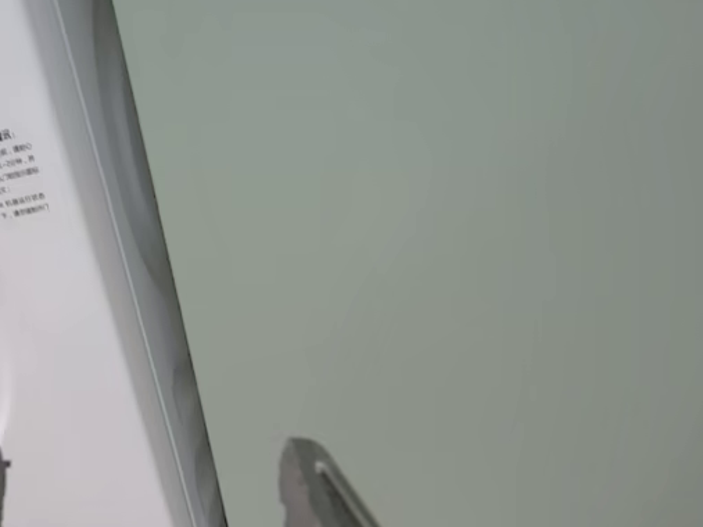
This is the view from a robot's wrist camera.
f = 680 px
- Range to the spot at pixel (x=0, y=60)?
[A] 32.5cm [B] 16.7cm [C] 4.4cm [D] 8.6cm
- A
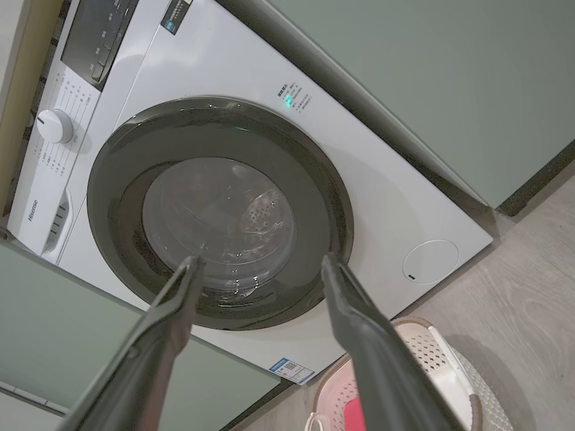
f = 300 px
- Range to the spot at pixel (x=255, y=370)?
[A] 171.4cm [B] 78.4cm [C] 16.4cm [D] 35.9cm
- B
